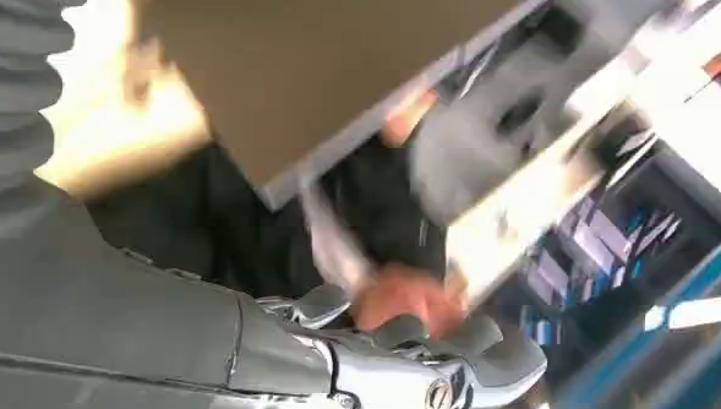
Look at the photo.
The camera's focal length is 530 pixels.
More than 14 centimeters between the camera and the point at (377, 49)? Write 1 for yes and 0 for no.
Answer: 1
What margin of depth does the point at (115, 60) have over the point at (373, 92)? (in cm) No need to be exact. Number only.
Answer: 19
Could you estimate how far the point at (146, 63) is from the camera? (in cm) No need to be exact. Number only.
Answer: 51
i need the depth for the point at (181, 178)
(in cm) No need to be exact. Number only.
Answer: 63
